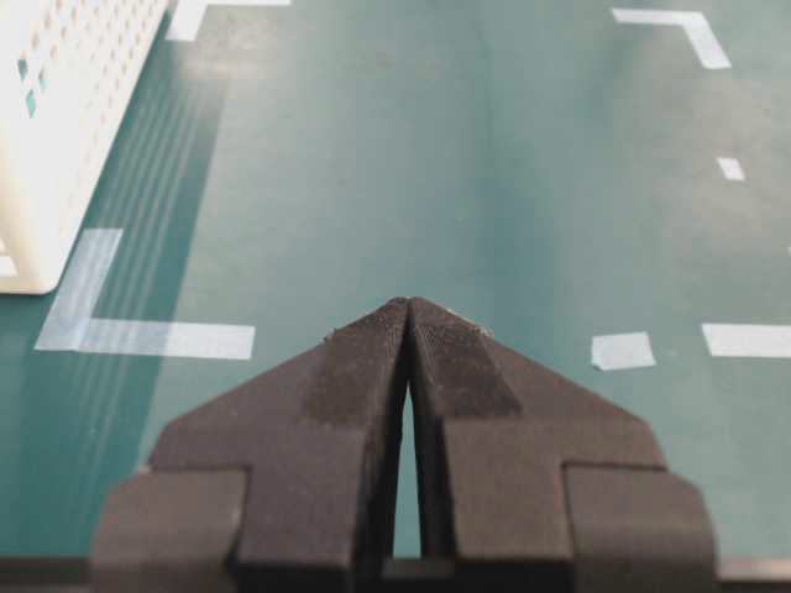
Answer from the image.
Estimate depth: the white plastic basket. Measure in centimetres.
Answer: 33.7
